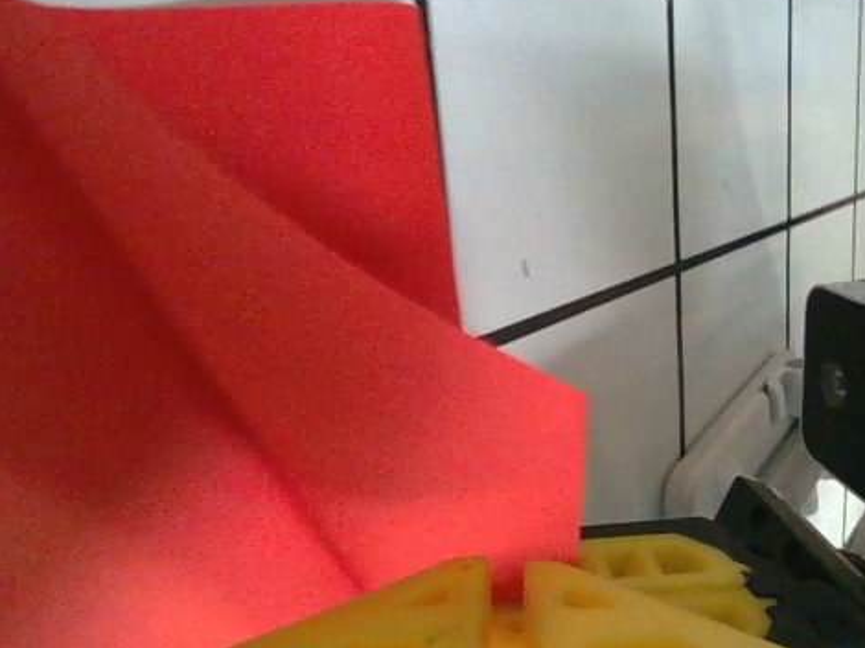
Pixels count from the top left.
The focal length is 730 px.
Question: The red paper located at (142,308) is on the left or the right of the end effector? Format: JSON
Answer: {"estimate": "left"}

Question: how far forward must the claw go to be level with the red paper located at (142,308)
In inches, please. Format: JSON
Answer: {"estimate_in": 0.8}

